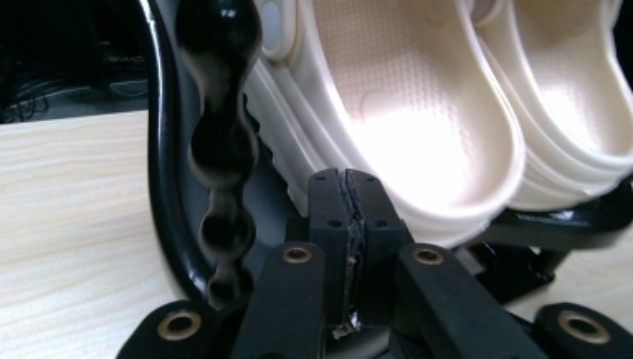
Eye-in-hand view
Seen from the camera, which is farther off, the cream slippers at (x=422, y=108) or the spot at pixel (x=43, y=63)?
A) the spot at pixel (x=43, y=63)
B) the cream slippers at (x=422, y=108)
A
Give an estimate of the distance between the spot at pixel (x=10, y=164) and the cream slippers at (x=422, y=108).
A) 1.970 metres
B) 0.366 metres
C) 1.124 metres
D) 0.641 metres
B
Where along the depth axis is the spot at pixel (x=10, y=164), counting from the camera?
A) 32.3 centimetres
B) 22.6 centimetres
A
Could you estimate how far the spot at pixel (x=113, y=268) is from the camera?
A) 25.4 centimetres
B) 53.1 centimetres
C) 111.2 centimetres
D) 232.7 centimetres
A
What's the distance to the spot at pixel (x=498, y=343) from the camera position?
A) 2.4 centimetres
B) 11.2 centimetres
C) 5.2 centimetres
C
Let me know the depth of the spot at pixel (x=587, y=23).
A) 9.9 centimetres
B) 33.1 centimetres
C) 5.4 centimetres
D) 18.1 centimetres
D
